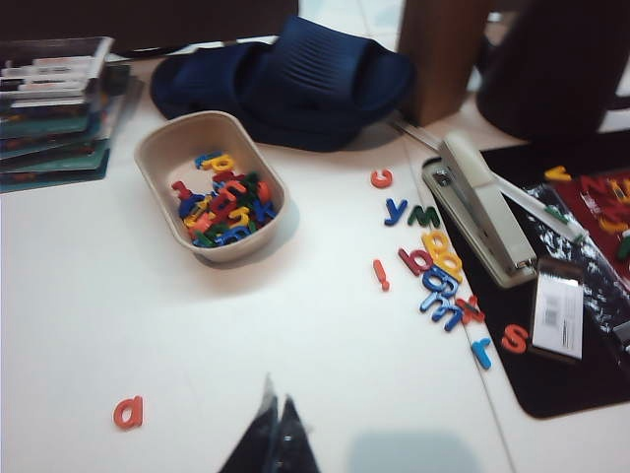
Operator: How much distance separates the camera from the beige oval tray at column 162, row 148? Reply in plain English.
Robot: From where the picture was taken, the beige oval tray at column 162, row 148 is about 19.5 inches away.
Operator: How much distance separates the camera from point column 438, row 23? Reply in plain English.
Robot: From where the picture was taken, point column 438, row 23 is about 17.4 inches away.
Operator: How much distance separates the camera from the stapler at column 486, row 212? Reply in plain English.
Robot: From where the picture was taken, the stapler at column 486, row 212 is about 16.1 inches away.
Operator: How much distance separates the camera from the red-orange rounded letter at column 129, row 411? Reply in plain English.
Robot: From where the picture was taken, the red-orange rounded letter at column 129, row 411 is about 14.4 inches away.
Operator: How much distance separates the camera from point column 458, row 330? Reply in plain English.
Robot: From where the picture was taken, point column 458, row 330 is about 15.5 inches away.
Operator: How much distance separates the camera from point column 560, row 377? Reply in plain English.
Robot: From where the picture was taken, point column 560, row 377 is about 14.3 inches away.
